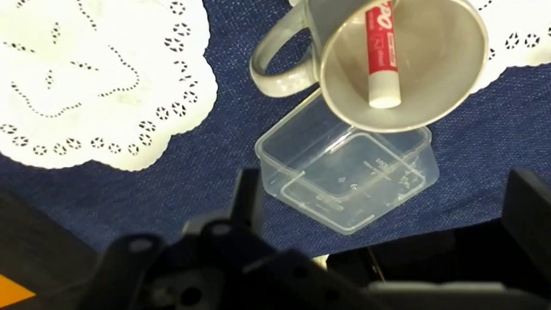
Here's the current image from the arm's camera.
**Question:** Which is nearest the camera out of the spot at (37, 221) and the spot at (306, 136)?
**Answer:** The spot at (306, 136)

**Question:** The spot at (386, 223) or the spot at (43, 18), farther from camera?
**Answer:** The spot at (386, 223)

**Question:** Which lies at a shorter distance from the camera: the spot at (124, 19) or the spot at (222, 161)?
**Answer:** The spot at (124, 19)

**Question:** What's the length of the vector from the spot at (167, 11) to the spot at (43, 18) in cm?
**Answer:** 8.6 centimetres

**Question:** Between the spot at (386, 223) and the spot at (222, 161), how far is it in cm?
**Answer:** 20.6 centimetres

**Question:** So how far away from us is the spot at (167, 11) in this picture in cm?
**Answer:** 32.2 centimetres

